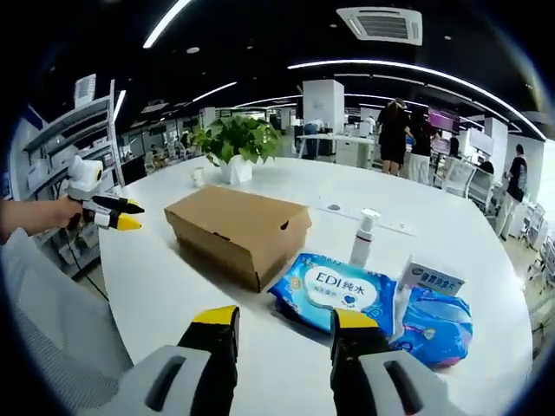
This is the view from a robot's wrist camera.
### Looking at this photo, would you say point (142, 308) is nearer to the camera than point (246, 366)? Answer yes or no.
No.

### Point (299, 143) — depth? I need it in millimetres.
4251 mm.

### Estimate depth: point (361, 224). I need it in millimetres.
263 mm.

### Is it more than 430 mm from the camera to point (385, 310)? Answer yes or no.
No.

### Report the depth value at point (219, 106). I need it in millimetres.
5511 mm.

